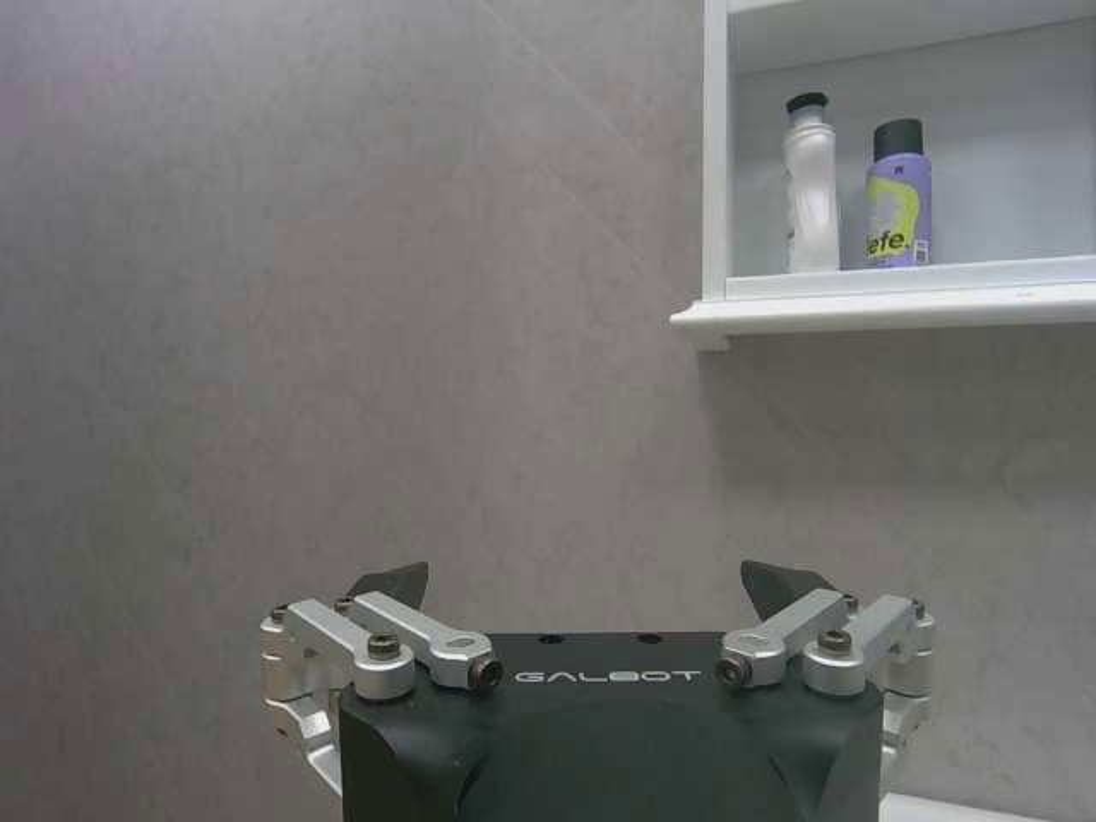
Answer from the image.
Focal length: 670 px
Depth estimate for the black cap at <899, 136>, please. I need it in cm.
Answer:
About 49.8 cm from the camera.
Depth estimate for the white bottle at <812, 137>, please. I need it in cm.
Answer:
About 50.9 cm from the camera.
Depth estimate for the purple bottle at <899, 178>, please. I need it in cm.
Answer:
About 49.4 cm from the camera.
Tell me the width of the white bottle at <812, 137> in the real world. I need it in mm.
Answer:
Approximately 34 mm.
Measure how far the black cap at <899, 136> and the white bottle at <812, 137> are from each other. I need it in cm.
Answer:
About 6.3 cm, straight-line.
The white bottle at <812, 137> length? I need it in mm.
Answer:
Around 139 mm long.
